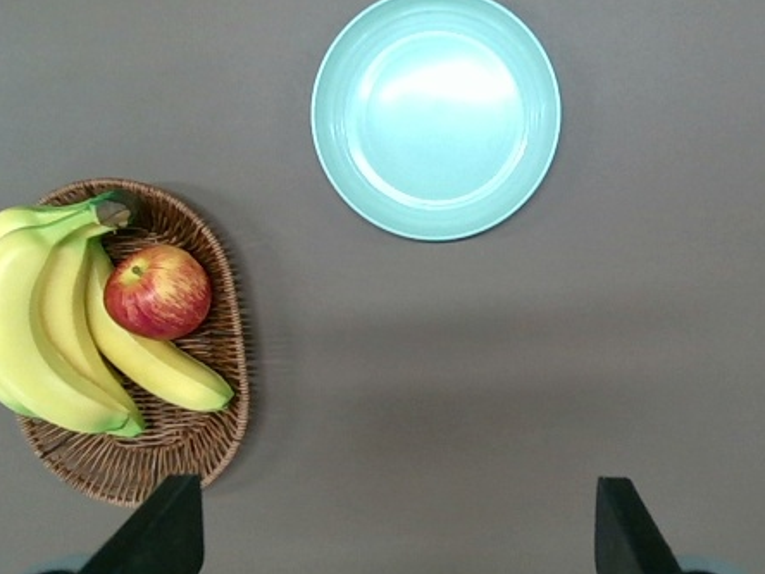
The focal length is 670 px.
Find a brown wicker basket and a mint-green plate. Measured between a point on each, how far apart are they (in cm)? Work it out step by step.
Brown wicker basket: at (118, 471), depth ≈ 57.5 cm
Mint-green plate: at (435, 102), depth ≈ 54.2 cm
Gap across the image ≈ 41.6 cm
Depth gap = 57.5 − 54.2 = 3.3 cm
Straight-line distance = √(gap across the image² + depth gap²) = √(41.6² + 3.3²) = 41.7 cm
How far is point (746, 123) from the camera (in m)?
0.540
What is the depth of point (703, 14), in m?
0.532
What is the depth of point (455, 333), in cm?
56.9
